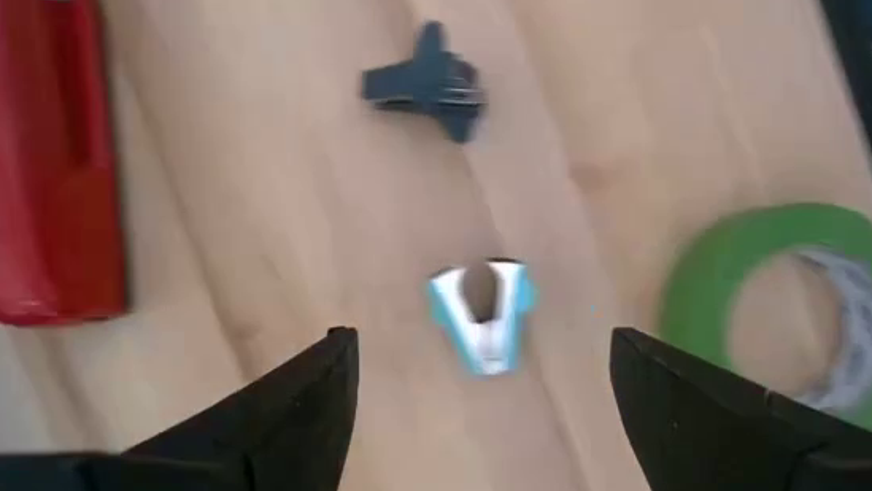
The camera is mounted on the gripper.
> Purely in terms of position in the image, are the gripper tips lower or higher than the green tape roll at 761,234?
Lower
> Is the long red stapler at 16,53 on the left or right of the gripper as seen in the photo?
Left
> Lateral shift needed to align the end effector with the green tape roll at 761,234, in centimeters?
13.6 cm to the right
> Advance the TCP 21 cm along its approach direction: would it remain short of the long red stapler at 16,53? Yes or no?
No
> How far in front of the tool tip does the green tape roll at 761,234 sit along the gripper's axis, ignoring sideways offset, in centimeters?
~13.0 cm
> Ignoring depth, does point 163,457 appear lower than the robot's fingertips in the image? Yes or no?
Yes
